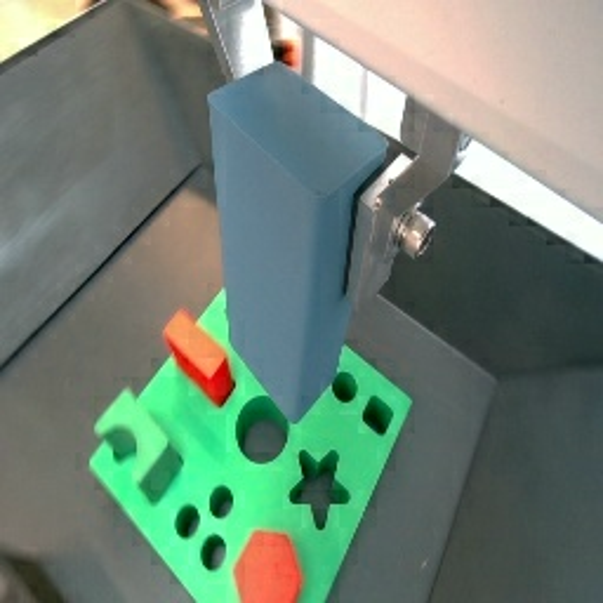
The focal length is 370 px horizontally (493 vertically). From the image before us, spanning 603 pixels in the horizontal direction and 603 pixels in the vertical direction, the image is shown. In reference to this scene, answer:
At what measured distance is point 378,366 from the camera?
1.483ft

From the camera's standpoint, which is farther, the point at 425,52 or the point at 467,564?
the point at 467,564

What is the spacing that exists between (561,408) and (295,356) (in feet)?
1.182

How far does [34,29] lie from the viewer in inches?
29.58

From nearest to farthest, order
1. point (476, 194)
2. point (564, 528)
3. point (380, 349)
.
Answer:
point (564, 528)
point (476, 194)
point (380, 349)

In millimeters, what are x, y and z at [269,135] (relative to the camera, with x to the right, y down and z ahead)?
(-8, -38, 111)

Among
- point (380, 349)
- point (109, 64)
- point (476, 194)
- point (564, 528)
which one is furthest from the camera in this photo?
point (109, 64)

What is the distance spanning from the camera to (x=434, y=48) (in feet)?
0.228

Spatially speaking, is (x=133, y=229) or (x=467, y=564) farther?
(x=133, y=229)

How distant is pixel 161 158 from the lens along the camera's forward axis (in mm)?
559

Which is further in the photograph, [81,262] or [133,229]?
[133,229]

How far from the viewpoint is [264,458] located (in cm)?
39.6

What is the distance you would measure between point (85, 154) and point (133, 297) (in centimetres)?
16.5

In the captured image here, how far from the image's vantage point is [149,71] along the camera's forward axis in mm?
552

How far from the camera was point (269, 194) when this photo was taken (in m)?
0.114

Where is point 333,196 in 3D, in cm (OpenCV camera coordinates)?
(1.1, -2.2, 10.2)

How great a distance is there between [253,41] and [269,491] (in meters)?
0.292

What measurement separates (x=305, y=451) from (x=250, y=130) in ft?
0.946

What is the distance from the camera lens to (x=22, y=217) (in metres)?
0.454

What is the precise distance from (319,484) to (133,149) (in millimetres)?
434

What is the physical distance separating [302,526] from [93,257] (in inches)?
15.12

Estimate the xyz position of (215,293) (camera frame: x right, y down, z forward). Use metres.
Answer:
(-0.106, -0.008, 0.493)

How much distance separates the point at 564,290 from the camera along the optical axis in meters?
0.365
